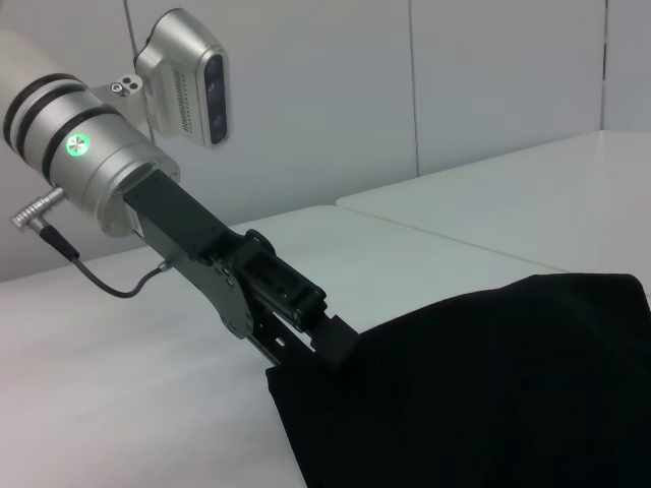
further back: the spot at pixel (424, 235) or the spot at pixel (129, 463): The spot at pixel (424, 235).
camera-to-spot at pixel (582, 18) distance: 103.6 cm.
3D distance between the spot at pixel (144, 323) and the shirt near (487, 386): 30.0 cm.
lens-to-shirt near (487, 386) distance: 35.9 cm.
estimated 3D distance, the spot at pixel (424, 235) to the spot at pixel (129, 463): 41.3 cm.
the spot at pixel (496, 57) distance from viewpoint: 98.0 cm.
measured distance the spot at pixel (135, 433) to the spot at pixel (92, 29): 52.3 cm.
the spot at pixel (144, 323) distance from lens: 52.6 cm.
